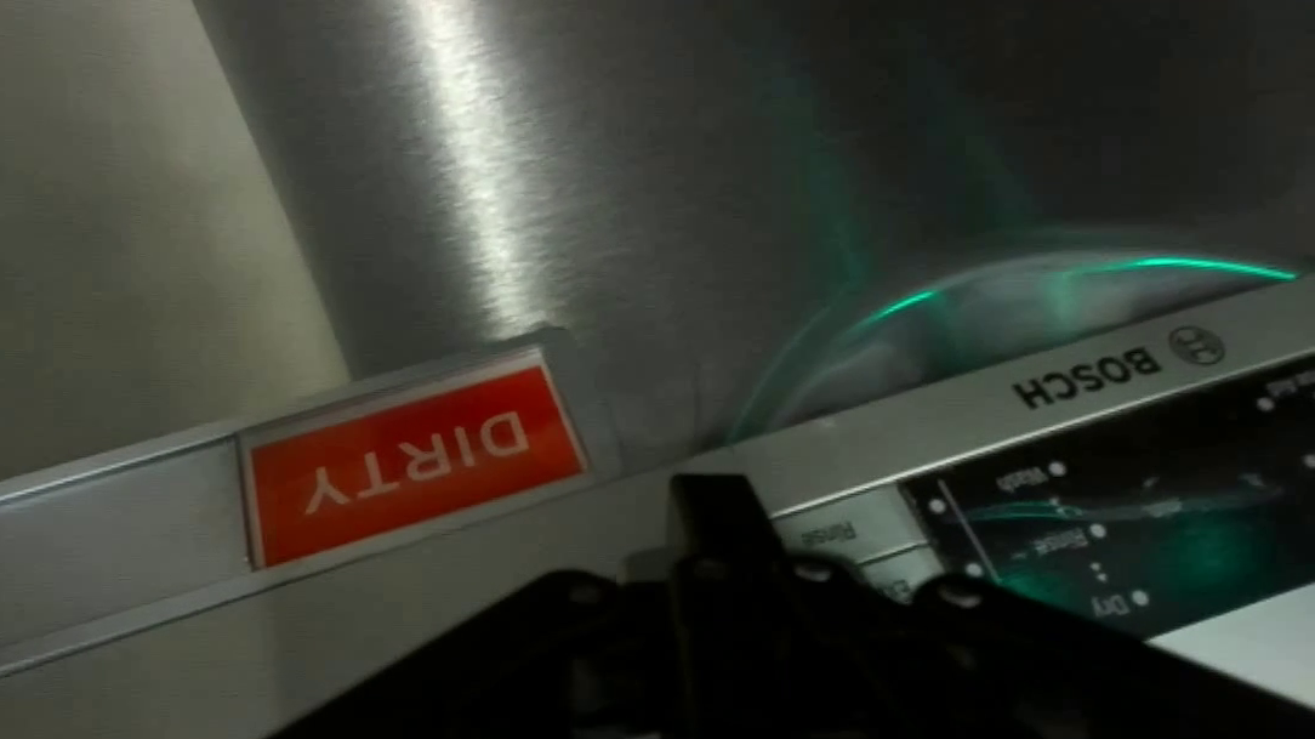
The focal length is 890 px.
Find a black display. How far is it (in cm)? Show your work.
Pixel: (1157, 534)
Edge pixels: (1111, 422), (1175, 628)
Apparent size = √((1175 - 1111)² + (628 - 422)²) = 216 px
Physical size ≈ 4.5 cm
Distance from the camera = focal length · physical size / apparent size = 890 · 4.5 / 216 = 18.5 cm
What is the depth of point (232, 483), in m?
0.210
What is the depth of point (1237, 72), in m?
0.285
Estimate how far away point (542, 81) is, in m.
0.312
